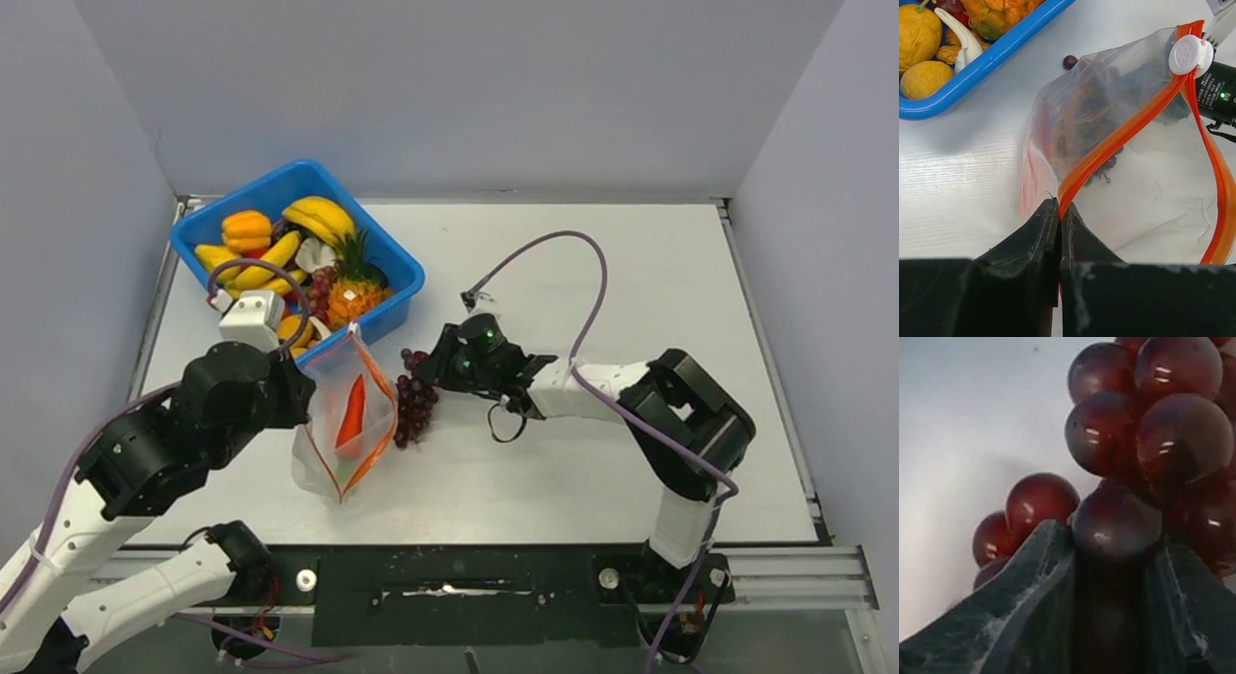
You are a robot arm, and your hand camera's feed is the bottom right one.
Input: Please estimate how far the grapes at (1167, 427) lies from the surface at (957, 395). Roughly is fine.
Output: 13cm.
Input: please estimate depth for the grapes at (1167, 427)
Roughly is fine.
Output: 14cm.
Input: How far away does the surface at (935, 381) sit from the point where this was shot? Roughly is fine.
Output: 26cm.
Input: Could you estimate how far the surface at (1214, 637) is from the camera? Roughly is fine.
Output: 8cm.
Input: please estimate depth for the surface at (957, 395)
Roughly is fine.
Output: 25cm.
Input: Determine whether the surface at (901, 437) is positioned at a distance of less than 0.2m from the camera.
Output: Nope.
